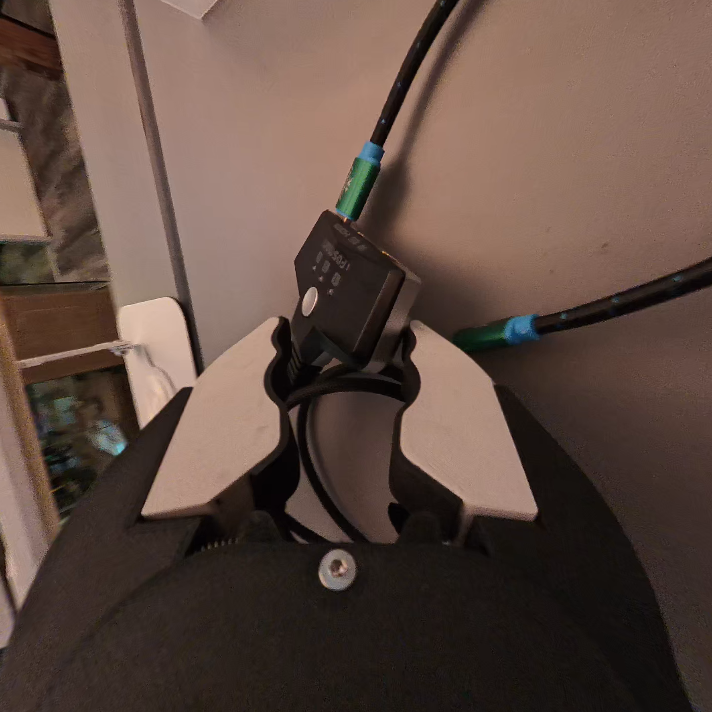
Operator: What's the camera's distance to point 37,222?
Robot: I'd estimate 110.4 inches.
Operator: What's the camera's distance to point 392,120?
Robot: Maybe 5.4 inches.
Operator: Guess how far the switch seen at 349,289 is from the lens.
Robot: 4.9 inches.
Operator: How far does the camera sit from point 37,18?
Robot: I'd estimate 75.4 inches.
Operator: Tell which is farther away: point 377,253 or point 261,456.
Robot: Point 377,253 is further.
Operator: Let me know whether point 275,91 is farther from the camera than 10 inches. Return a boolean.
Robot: False
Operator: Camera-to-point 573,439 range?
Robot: About 5.3 inches.
